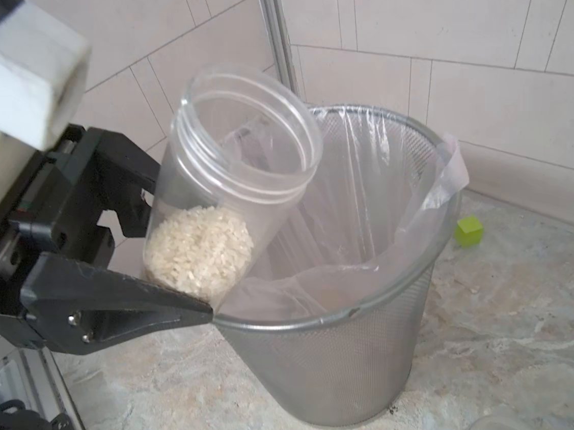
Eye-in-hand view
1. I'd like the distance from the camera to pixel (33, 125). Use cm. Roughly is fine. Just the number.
11
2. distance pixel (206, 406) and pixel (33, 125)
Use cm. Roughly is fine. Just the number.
46
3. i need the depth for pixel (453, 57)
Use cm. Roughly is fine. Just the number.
55
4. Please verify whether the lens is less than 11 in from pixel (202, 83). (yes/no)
yes
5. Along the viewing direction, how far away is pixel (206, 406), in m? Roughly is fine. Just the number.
0.47
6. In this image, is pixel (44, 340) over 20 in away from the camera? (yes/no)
no
